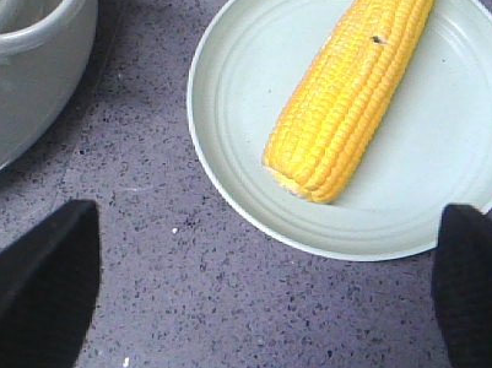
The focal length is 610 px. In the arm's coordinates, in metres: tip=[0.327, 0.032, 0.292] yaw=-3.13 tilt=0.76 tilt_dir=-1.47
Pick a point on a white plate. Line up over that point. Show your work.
White plate: pixel (448, 144)
Where the gripper would land: (298, 313)
Error right in the picture ~ 0.088 m
Error up in the picture ~ 0.094 m
Picture right, in the arm's axes = (cos(yaw), sin(yaw)) = (cos(-3.13), sin(-3.13)) = (-1.000, -0.012)
Picture up, in the arm's axes = (-sin(yaw), cos(yaw)) = (0.012, -1.000)
Move = error right * picture right + error up * picture up = 0.088 * (-1.000, -0.012) + 0.094 * (0.012, -1.000) = (-0.087, -0.095) m
Target = tip + move = (0.327, 0.032) + (-0.087, -0.095) = (0.240, -0.063) m
Length of the move = sqrt((-0.087)**2 + (-0.095)**2) = 0.129 m
Lined up before the move (within 0.02 m)? 0.129 >= 0.02, so no
